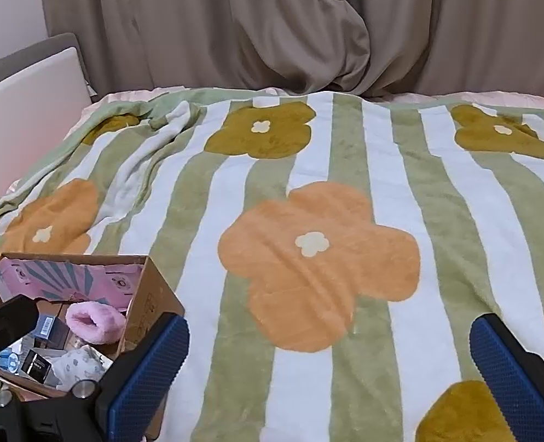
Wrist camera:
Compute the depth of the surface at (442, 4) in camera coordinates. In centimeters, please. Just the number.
71.7
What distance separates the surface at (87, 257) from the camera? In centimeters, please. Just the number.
35.3
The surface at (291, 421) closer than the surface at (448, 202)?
Yes.
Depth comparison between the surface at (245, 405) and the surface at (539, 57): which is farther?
surface at (539, 57)
